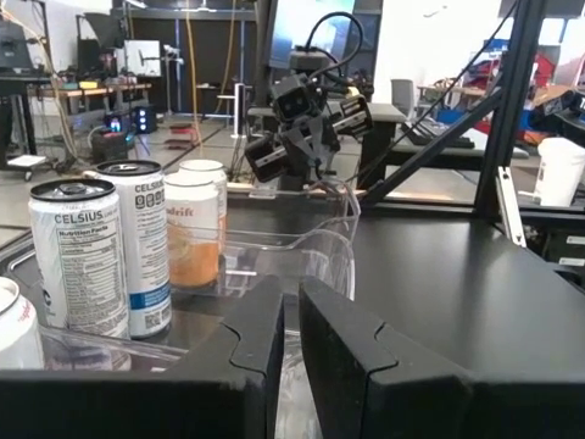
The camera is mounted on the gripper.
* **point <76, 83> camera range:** 4.28 m
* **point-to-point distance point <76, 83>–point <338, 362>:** 5.12 m
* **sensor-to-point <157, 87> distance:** 4.77 m
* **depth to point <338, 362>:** 0.08 m
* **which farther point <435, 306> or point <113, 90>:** Point <113, 90>
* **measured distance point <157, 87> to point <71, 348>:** 5.06 m
